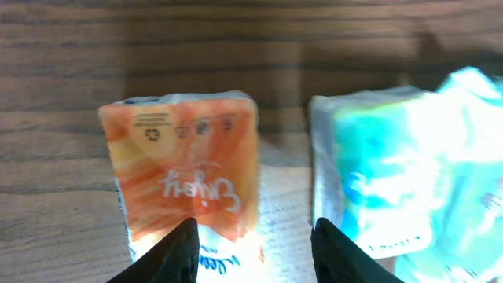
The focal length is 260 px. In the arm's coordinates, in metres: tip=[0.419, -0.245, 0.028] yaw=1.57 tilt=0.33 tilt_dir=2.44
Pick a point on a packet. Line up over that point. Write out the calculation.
Packet: pixel (182, 136)
Going straight down, the gripper lands at: (250, 230)
Gap right in the picture: about -0.023 m
Gap up in the picture: about 0.037 m
Picture right, in the arm's axes = (cos(yaw), sin(yaw)) = (cos(1.57), sin(1.57)) = (0.001, 1.000)
Picture up, in the arm's axes = (-sin(yaw), cos(yaw)) = (-1.000, 0.001)
Move = gap right * picture right + gap up * picture up = -0.023 * (0.001, 1.000) + 0.037 * (-1.000, 0.001) = (-0.037, -0.023) m
New position = tip + move = (0.419, -0.245) + (-0.037, -0.023) = (0.382, -0.268) m
Distance to move = sqrt((-0.037)^2 + (-0.023)^2) = 0.044 m
Lined up before the move (within 0.02 m)? 0.044 >= 0.02, so no
